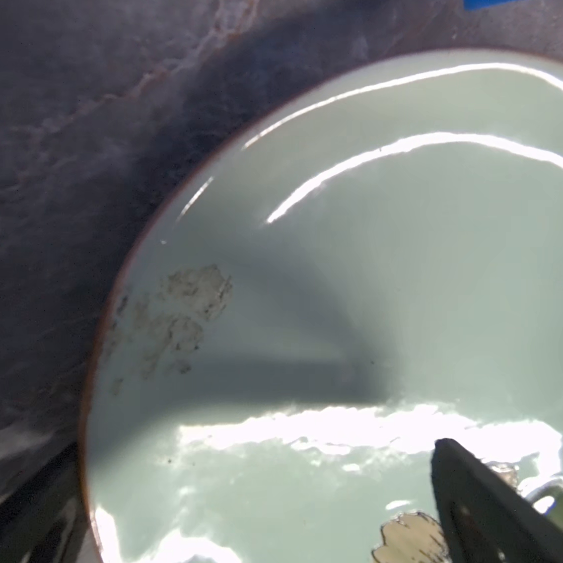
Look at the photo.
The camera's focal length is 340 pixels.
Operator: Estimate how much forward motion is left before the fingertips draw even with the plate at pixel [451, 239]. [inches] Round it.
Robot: Approximately 1 in
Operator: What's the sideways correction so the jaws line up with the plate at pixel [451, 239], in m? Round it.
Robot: Right by 0.06 m
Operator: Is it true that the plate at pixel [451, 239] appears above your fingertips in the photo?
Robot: Yes
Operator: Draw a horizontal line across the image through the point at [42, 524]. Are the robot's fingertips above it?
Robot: Yes
